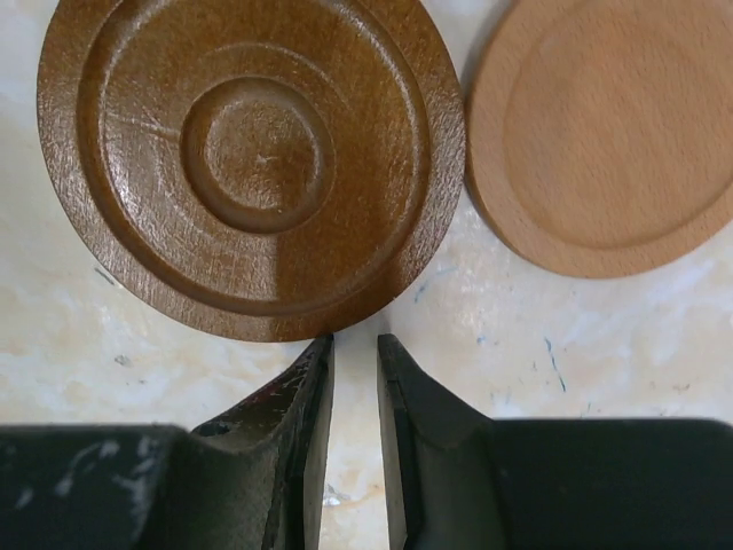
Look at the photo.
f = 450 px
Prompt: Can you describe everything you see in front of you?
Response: I see two round wooden pieces side by side on a pale, mottled surface, a glossy dark brown one on the left and a lighter tan one on the right that is partly cut off by the edge of the view. The surface has a few small blue and dark marks. My two black gripper fingers reach in from the bottom, with nothing held between them.

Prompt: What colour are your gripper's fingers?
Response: My gripper's fingers are black.

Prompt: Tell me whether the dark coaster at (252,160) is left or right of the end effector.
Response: Left for the dark coaster at (252,160).

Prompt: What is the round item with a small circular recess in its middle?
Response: It looks like a wooden coaster or saucer-like plate with carved rings.

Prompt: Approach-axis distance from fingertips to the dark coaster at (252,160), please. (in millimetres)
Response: I'd say 26 mm.

